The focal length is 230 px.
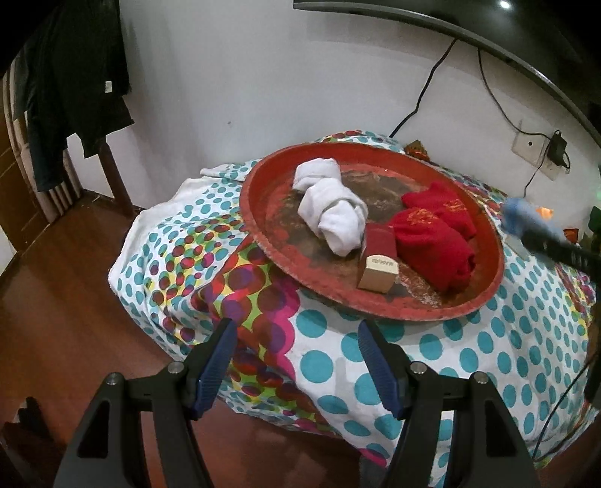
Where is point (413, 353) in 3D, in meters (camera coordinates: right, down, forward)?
(0.095, 0.076, 0.158)

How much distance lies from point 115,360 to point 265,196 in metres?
1.01

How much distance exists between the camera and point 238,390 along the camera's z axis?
9.22 inches

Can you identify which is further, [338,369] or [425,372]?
[338,369]

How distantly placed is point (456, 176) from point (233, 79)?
60.9 centimetres

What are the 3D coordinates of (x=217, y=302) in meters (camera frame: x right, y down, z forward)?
(-0.068, 0.037, 0.188)

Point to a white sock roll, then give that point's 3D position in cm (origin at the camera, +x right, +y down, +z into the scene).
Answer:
(334, 210), at (3.4, -4.4, 20.3)

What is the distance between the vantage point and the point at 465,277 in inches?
6.36

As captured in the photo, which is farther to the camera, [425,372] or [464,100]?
[464,100]

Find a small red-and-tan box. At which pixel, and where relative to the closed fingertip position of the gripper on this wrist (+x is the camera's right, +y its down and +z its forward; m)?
[379, 258], offset (0.070, -0.035, 0.053)

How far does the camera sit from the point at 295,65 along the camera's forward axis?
39.8 cm

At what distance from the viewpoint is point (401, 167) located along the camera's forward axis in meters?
0.35

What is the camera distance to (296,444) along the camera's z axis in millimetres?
589

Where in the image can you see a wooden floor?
(63, 319)

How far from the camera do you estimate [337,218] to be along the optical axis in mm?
200

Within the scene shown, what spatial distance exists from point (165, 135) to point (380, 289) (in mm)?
917

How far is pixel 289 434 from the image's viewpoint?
61.3 centimetres

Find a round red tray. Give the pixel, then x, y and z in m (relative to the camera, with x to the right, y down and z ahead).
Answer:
(259,233), at (-0.030, -0.021, 0.186)

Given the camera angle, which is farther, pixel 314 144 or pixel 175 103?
pixel 175 103

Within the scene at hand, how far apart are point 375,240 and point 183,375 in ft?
0.60

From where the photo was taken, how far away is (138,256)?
370 mm
